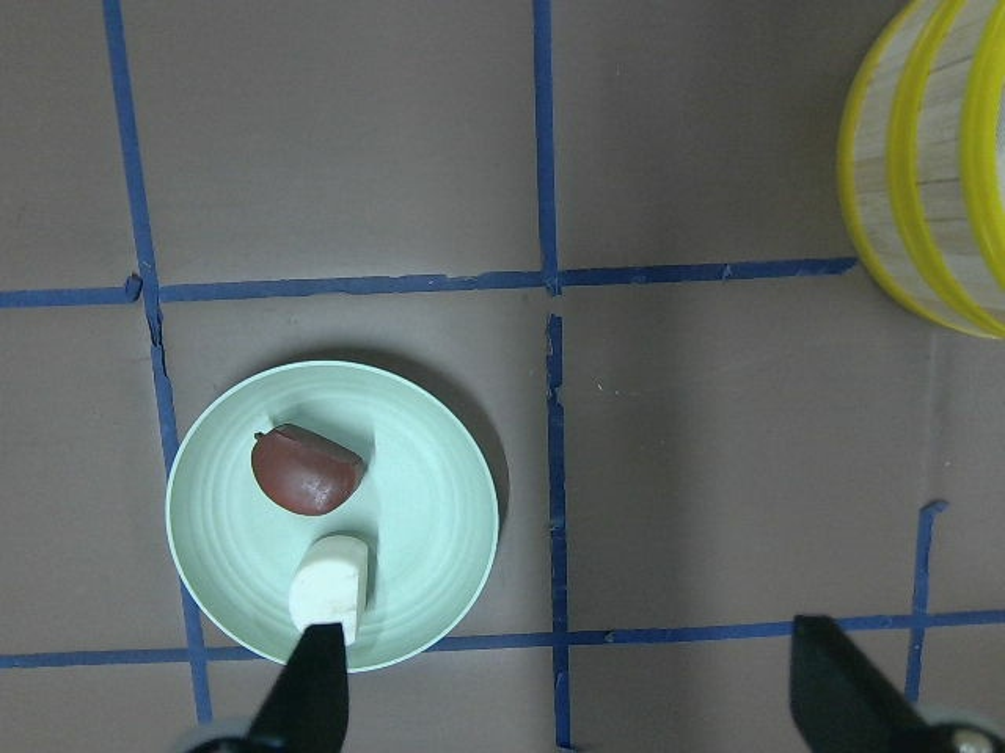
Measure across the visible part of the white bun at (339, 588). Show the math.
Real size ≈ 4.4 cm
Edges: (295, 574), (366, 597)
Apparent size = √((366 - 295)² + (597 - 574)²) = 75 px
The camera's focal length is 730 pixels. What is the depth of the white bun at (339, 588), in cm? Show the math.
Depth = focal length × real size / apparent size = 730 × 4.4 / 75 = 42.8 cm
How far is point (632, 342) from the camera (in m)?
0.45
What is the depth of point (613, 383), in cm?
45.5
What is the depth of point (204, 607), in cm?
44.8
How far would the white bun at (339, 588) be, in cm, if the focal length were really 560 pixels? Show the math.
Depth = focal length × real size / apparent size = 560 × 4.4 / 75 = 32.9 cm
